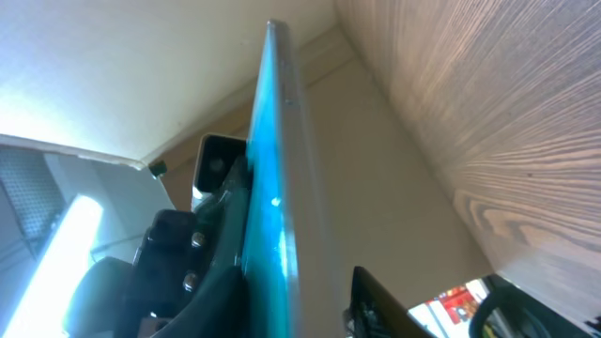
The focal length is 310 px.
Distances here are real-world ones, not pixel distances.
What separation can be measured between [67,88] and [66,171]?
70.40 inches

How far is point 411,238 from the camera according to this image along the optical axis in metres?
0.785

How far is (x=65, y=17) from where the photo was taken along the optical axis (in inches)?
18.59

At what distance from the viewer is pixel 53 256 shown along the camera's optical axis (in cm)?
149.8

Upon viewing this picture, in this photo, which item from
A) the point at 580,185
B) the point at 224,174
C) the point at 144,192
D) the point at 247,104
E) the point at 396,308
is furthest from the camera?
the point at 144,192

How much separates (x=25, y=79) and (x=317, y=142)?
2.069 ft

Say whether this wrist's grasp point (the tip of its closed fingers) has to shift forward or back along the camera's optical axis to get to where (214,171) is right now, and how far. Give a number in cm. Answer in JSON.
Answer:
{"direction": "forward", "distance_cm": 10.2}

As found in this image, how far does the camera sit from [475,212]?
626 millimetres

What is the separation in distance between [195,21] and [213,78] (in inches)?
8.21

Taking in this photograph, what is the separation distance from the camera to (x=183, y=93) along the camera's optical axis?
807mm

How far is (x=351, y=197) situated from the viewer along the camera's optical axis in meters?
0.822

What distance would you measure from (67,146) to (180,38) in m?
0.437

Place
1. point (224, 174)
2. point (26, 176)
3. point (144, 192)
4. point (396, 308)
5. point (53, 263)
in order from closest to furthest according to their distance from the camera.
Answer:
1. point (396, 308)
2. point (224, 174)
3. point (53, 263)
4. point (26, 176)
5. point (144, 192)

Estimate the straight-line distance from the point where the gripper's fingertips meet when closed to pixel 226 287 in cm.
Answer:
2.7

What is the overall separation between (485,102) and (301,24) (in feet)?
1.854

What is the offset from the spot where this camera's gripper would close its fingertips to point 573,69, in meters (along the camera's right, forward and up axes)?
(0.192, 0.115, 0.104)

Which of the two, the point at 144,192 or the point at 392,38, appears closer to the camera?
the point at 392,38

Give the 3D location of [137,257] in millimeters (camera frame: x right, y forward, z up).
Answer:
(-85, 160, -47)

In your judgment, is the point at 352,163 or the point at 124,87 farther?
the point at 352,163

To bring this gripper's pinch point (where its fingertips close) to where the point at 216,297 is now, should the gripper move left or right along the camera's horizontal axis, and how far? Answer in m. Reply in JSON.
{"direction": "left", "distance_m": 0.019}

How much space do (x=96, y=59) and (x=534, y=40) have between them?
0.669 meters

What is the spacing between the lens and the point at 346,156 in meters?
0.827

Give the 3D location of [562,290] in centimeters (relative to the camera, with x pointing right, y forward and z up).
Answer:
(38.3, 43.5, -17.7)

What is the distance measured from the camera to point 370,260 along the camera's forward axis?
2.651 feet

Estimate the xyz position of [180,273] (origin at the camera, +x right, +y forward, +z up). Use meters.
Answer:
(-0.058, 0.151, -0.052)

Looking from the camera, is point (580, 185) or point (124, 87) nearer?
point (580, 185)

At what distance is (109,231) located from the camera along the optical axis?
7.672 feet
